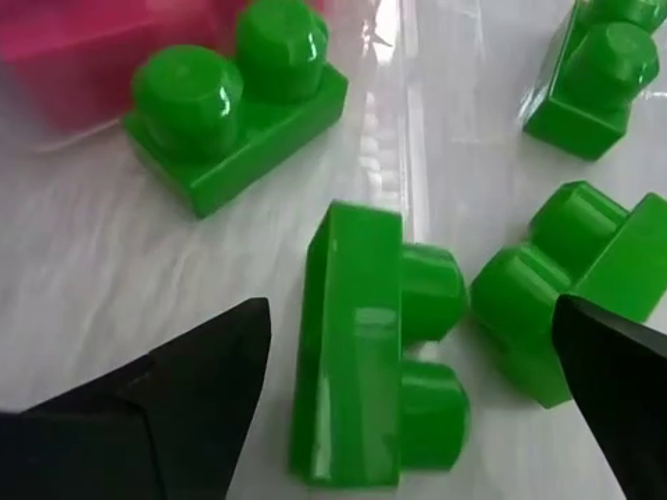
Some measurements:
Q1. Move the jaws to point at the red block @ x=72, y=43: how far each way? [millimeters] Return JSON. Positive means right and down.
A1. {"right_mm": -86, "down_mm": -65}

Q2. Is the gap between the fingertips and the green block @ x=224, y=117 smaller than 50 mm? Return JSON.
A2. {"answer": false}

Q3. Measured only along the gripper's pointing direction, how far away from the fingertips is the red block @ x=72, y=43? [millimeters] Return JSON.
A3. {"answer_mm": 31}

